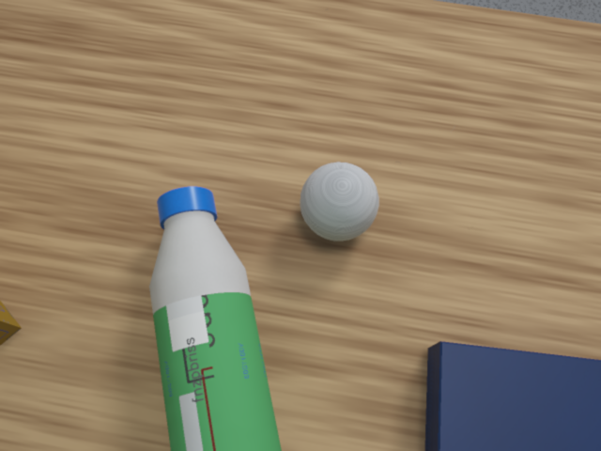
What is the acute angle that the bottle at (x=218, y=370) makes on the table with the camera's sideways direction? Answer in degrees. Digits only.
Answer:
77
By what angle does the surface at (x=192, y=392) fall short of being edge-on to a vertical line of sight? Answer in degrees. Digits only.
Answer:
72
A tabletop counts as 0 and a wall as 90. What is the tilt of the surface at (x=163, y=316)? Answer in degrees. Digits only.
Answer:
42
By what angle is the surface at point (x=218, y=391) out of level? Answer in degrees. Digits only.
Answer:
9
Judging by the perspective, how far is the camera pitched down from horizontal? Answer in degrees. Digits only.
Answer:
70
